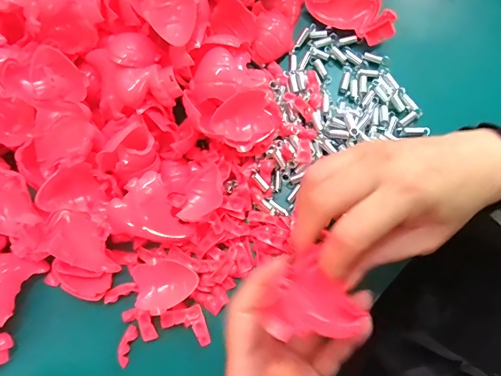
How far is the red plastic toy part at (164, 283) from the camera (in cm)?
29.0
